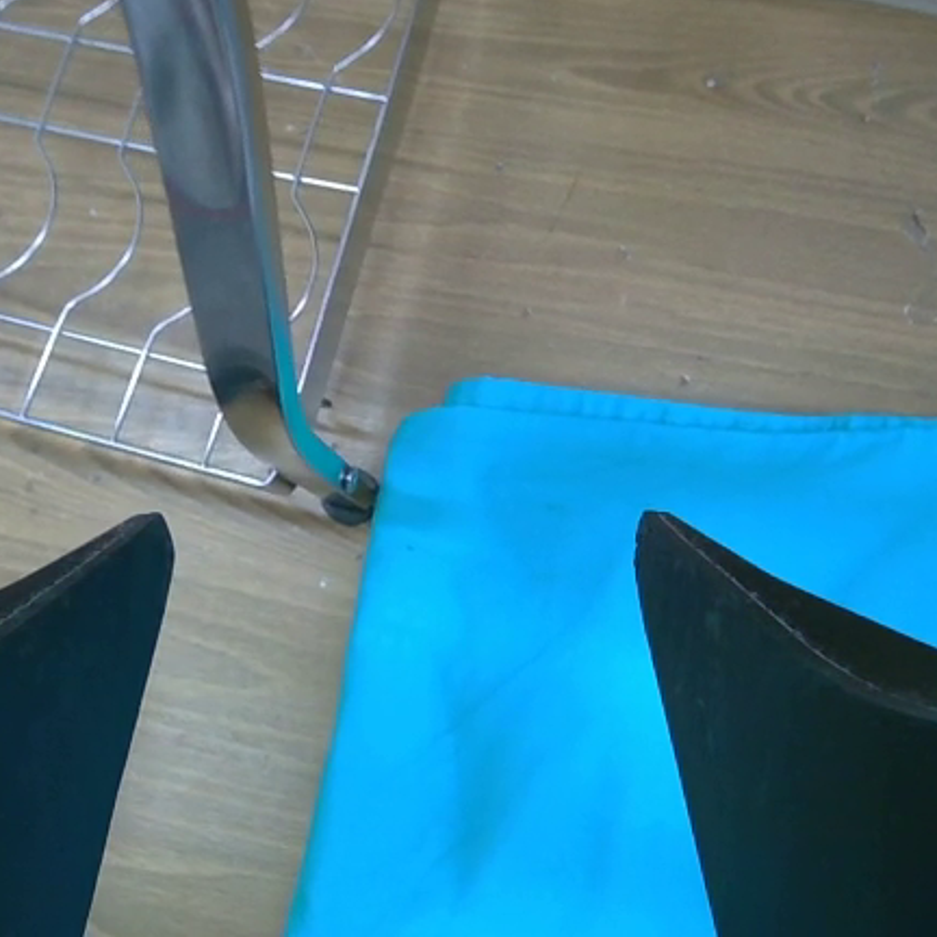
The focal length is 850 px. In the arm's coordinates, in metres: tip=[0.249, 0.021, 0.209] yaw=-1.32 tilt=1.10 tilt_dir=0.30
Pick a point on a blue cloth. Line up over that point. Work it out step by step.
Blue cloth: at (502, 794)
Spot straight below the gripper: (461, 577)
Gap right in the picture ~ 0.011 m
Gap up in the picture ~ -0.073 m
Picture right, in the arm's axes = (cos(yaw), sin(yaw)) = (cos(-1.32), sin(-1.32)) = (0.248, -0.969)
Picture up, in the arm's axes = (-sin(yaw), cos(yaw)) = (0.969, 0.248)
Move = gap right * picture right + gap up * picture up = 0.011 * (0.248, -0.969) + (-0.073) * (0.969, 0.248) = (-0.068, -0.029) m
New position = tip + move = (0.249, 0.021) + (-0.068, -0.029) = (0.181, -0.008) m
Distance to move = sqrt((-0.068)**2 + (-0.029)**2) = 0.074 m
Lined up before moving (within 0.02 m)? 0.074 >= 0.02, so no
